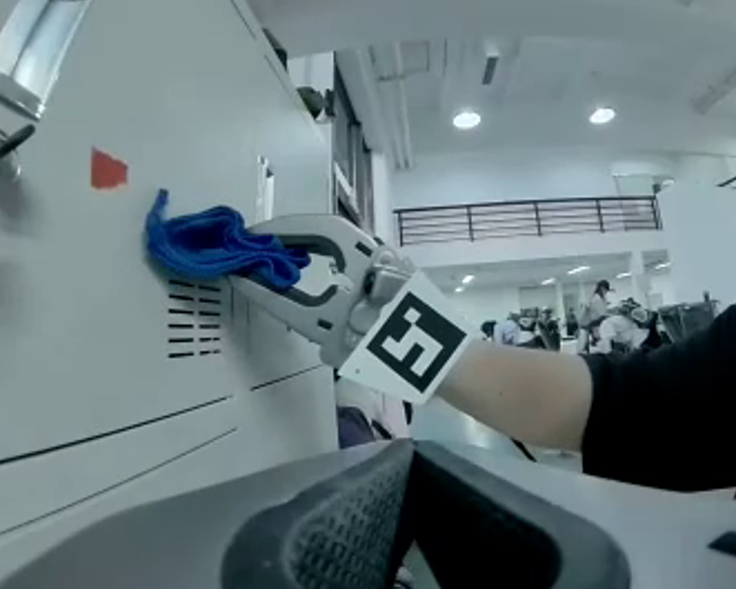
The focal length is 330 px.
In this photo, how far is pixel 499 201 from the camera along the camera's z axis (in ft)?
17.790

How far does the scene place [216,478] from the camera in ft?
0.876

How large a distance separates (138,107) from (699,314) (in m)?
6.613

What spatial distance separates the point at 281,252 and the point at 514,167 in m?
6.145

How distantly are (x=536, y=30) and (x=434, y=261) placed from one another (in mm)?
4586

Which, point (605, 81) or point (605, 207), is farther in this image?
point (605, 207)

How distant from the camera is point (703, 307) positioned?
389.5 centimetres

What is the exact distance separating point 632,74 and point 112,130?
5.919 meters

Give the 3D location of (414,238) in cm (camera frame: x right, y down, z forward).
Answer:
(79.1, -95.5, 564.4)

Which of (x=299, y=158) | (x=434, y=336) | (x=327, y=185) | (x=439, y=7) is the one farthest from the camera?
(x=439, y=7)

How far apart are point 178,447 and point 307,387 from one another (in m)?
0.282

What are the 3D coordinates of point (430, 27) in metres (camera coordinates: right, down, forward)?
(0.235, -1.129, 1.167)

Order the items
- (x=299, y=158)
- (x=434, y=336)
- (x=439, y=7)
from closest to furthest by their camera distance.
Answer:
1. (x=434, y=336)
2. (x=299, y=158)
3. (x=439, y=7)

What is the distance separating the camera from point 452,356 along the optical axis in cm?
21.8

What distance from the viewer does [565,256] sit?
17.157 ft

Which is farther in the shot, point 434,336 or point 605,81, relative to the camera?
point 605,81

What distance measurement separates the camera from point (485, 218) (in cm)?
548.8

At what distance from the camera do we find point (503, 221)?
544.8 cm

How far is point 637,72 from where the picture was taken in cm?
332.8

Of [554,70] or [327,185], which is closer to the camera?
[327,185]

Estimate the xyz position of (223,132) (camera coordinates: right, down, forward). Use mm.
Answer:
(-148, -161, 309)

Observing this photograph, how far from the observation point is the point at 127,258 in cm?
20.1

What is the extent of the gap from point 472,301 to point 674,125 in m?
5.005
